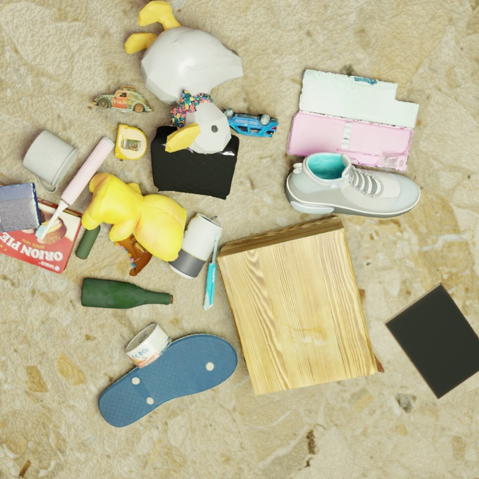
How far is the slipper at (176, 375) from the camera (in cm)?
120.7
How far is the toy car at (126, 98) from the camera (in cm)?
110.2
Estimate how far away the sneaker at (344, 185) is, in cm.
109.6
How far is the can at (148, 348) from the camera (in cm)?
117.6
